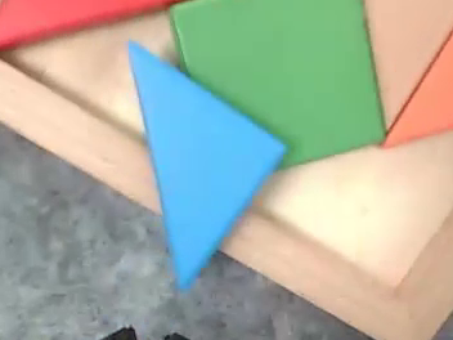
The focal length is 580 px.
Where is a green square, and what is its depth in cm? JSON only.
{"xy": [277, 45], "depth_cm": 11.4}
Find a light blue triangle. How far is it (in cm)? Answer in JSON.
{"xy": [214, 157], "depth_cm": 11.2}
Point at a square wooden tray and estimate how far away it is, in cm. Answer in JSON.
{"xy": [380, 235], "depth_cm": 12.9}
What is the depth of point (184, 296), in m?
0.135
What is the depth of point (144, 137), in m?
0.122
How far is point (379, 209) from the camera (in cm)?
12.7
